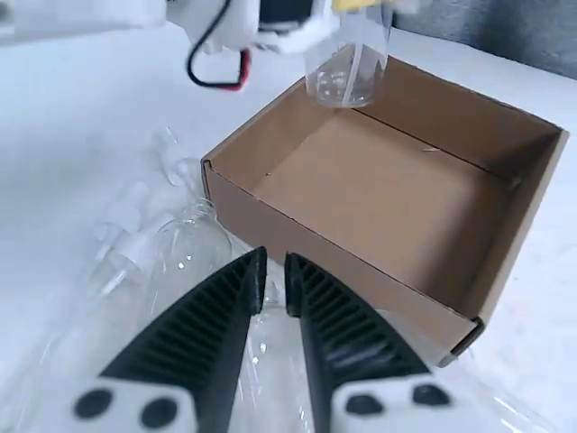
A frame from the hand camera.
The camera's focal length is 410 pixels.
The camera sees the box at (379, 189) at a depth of 29.5 cm.
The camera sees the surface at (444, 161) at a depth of 31.6 cm.
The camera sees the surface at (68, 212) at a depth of 26.2 cm.
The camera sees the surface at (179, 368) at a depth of 8.7 cm.
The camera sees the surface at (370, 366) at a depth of 8.7 cm.
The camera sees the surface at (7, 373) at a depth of 19.6 cm.
